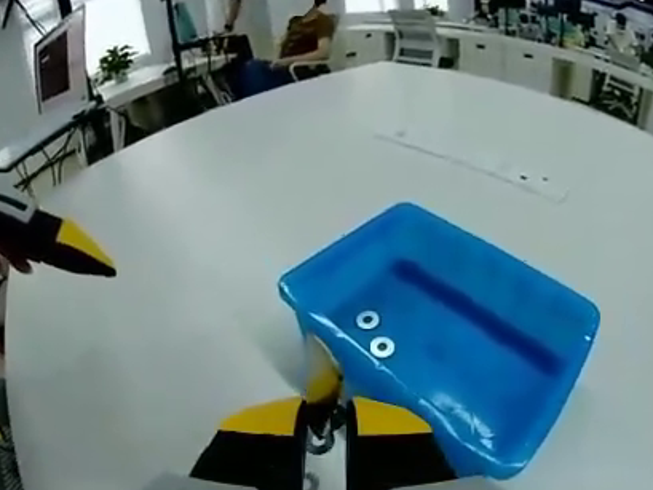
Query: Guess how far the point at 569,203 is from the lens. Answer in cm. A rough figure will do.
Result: 32
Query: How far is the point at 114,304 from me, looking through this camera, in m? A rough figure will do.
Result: 0.27
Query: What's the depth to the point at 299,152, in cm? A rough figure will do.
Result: 47
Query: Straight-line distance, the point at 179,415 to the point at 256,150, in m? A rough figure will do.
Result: 0.40
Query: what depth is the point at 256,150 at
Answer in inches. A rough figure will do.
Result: 19
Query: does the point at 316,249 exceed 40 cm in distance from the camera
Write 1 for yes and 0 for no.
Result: 0
